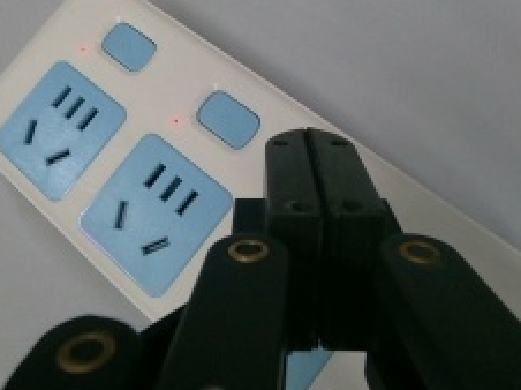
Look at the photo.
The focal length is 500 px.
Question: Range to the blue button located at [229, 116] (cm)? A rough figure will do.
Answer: 14

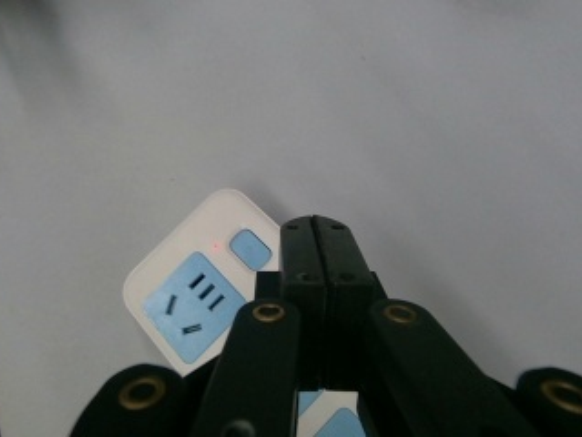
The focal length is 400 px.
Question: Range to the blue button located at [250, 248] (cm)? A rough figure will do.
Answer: 17

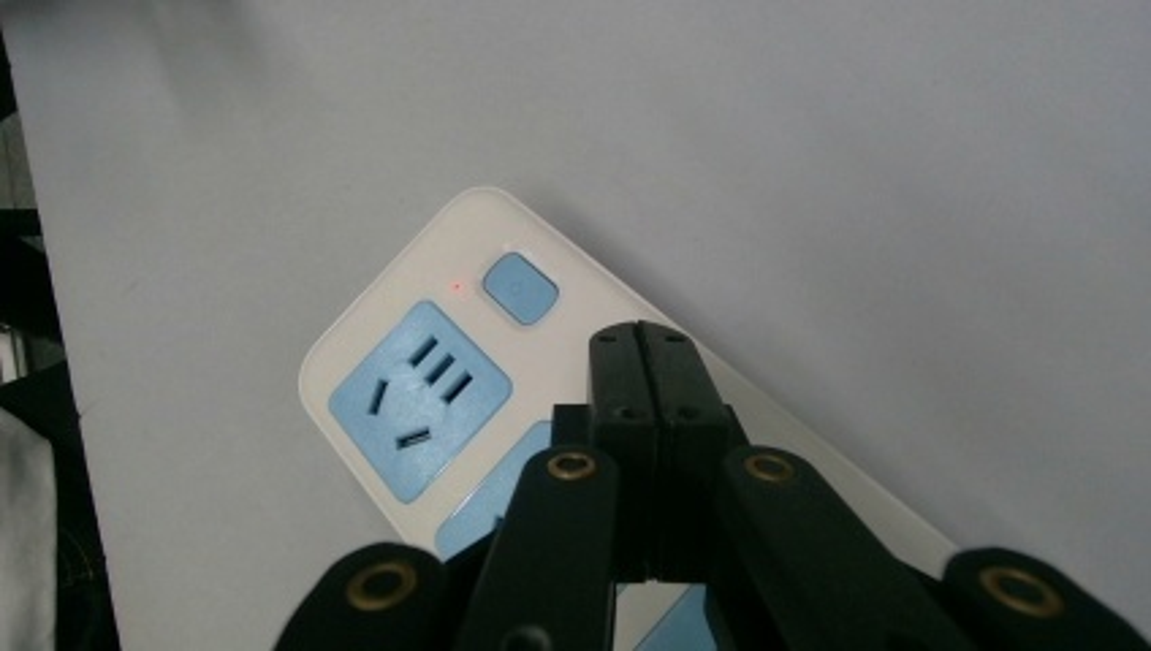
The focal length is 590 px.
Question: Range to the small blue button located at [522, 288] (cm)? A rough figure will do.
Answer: 13

